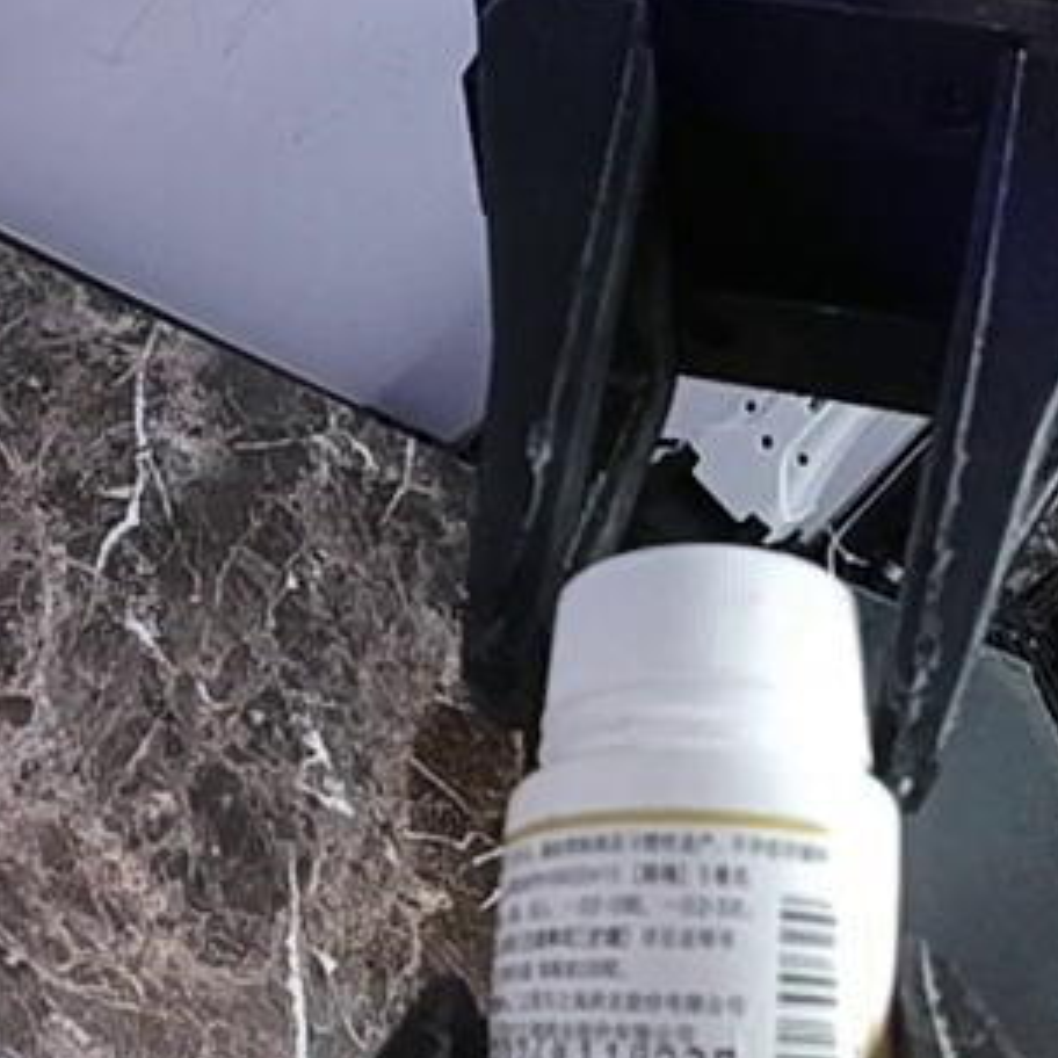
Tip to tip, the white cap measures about one inch.
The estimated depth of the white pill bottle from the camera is three inches.
